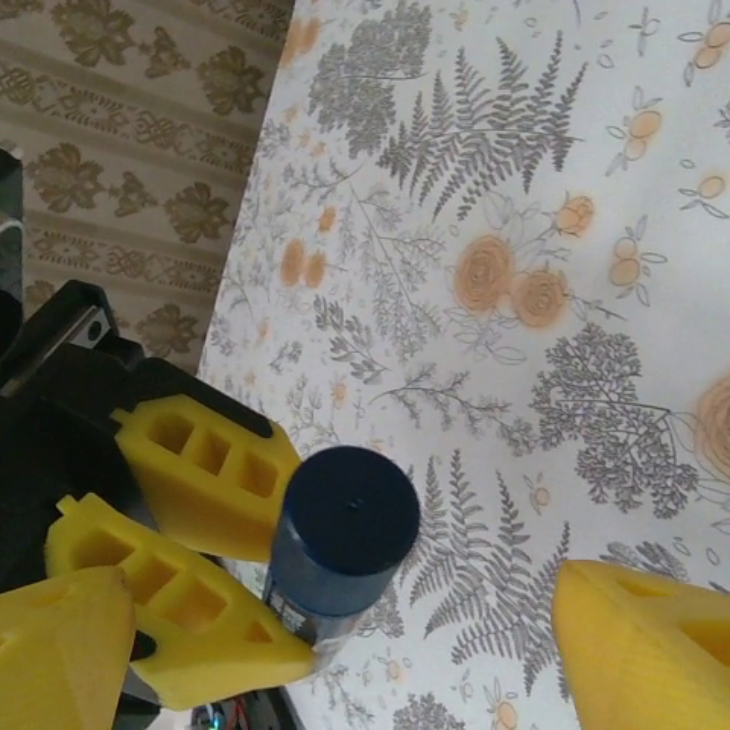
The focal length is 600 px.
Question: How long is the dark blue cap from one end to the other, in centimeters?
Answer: 3.2

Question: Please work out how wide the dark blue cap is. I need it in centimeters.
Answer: 2.3

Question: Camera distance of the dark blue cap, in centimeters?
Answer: 10.2

